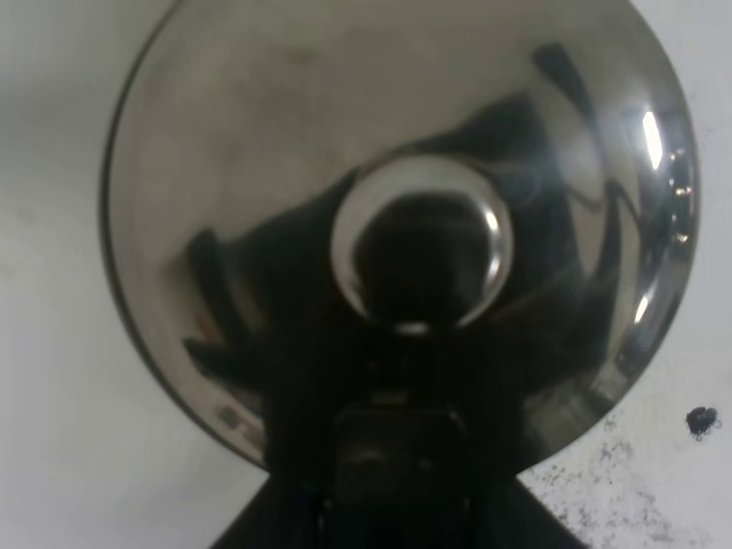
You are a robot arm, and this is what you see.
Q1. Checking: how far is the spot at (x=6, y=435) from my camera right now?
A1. 0.18 meters

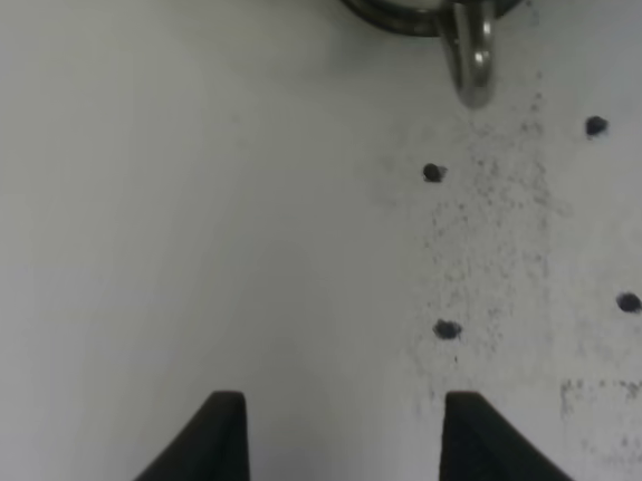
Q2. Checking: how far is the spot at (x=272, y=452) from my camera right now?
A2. 0.29 meters

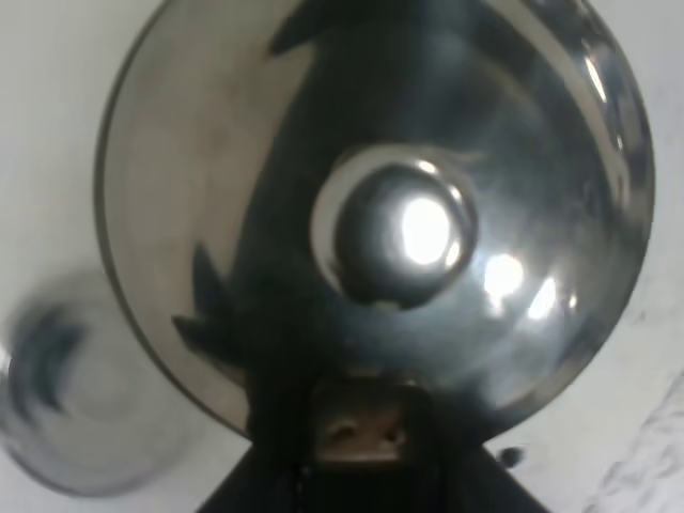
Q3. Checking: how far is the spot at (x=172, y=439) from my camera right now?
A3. 0.27 meters

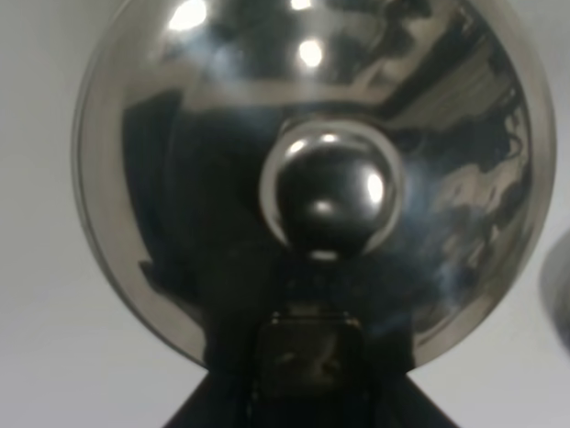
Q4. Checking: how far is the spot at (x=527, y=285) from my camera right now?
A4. 0.24 meters

